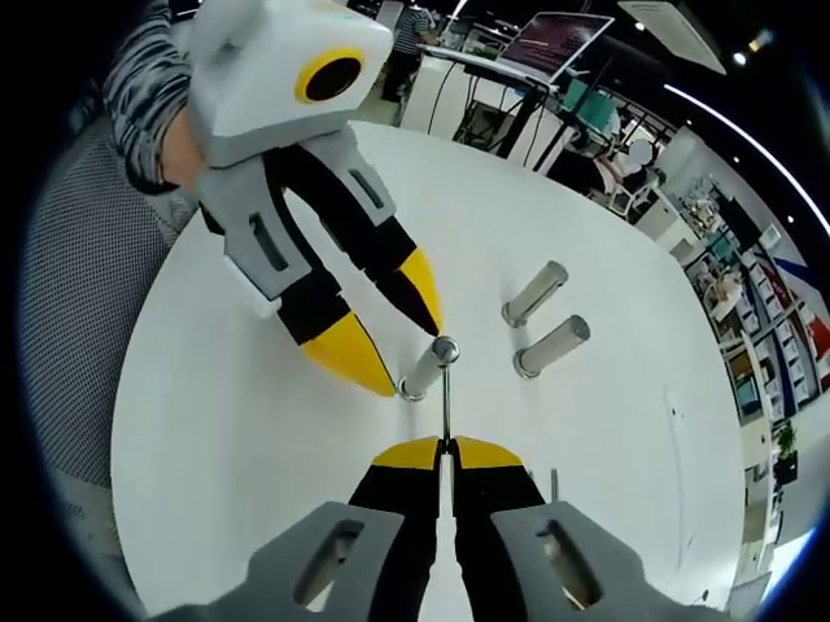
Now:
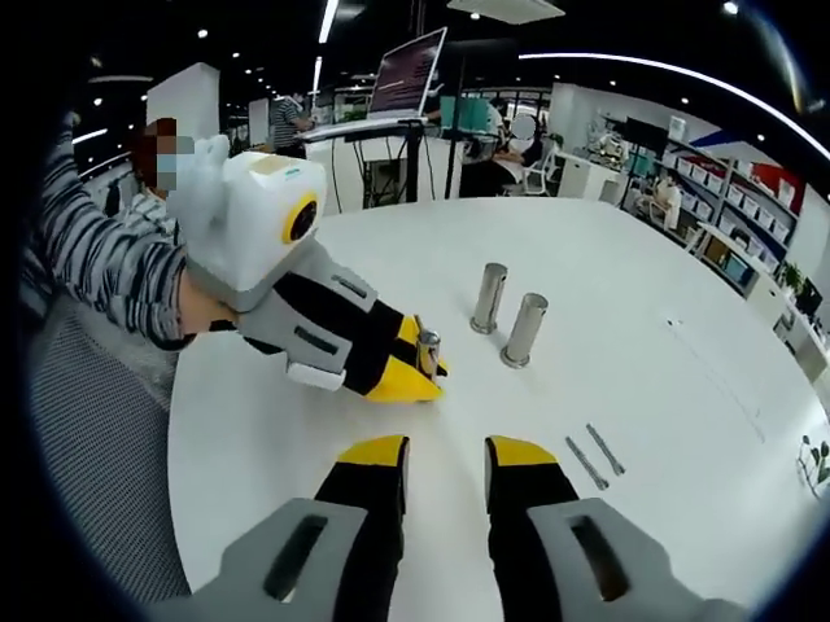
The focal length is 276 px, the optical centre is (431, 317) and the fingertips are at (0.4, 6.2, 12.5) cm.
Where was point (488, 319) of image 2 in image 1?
[522, 313]
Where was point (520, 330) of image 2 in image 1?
[548, 343]
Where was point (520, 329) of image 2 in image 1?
[548, 344]
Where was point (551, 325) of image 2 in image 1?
[578, 356]
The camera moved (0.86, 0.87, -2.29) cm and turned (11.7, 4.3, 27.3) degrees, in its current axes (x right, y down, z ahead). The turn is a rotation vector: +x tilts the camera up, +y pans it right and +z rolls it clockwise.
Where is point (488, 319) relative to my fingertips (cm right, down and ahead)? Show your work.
Match in image 1: (522, 313)
Lens distortion: too large to triangulate
Depth by eye ~ 24.5 cm
Right of the camera = (x - centre x) * depth / focal length = (488 - 431) * 24.5 / 276 = 5.1 cm
Down from the camera = (y - centre y) * depth / focal length = (319 - 317) * 24.5 / 276 = 0.2 cm
From the fingertips = (right, down, depth) - fingertips = (5.1, 0.2, 24.5) - (0.4, 6.2, 12.5) = (4.7, -6.0, 12.0) cm
Would closing now pinch that exact spot? no
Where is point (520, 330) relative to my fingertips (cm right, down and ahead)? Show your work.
Match in image 1: (548, 343)
Lens distortion: too large to triangulate
Depth by eye ~ 20.4 cm
Right of the camera ~ 6.8 cm
Down from the camera ~ 1.0 cm
From the fingertips = (right, down, depth) - fingertips = (6.8, 1.0, 20.4) - (0.4, 6.2, 12.5) = (6.4, -5.2, 7.9) cm
Would closing now pinch that exact spot? no
